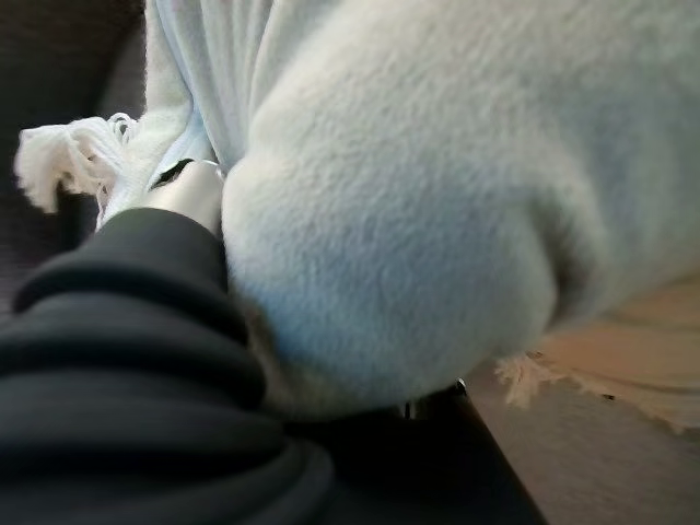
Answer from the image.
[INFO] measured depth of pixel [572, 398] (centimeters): 44.9
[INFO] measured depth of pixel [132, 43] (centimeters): 53.3
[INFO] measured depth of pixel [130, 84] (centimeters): 50.7
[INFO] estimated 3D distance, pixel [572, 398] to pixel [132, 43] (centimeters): 79.5
